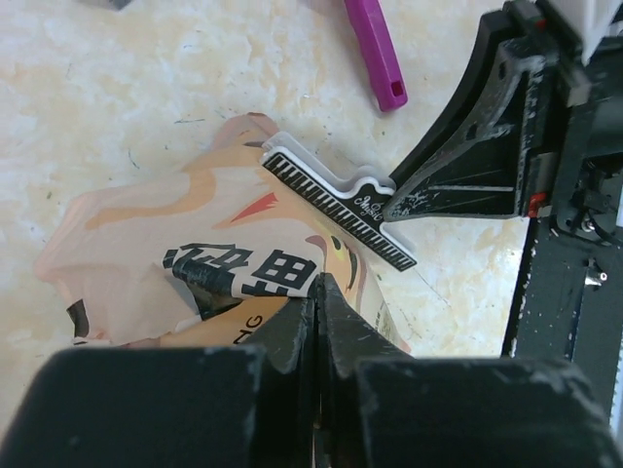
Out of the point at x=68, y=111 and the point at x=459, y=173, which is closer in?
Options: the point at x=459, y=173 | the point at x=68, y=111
the point at x=459, y=173

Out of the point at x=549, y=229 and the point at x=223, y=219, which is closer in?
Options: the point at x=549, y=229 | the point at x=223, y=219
the point at x=223, y=219

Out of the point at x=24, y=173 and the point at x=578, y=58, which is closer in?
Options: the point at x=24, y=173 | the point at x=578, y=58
the point at x=578, y=58

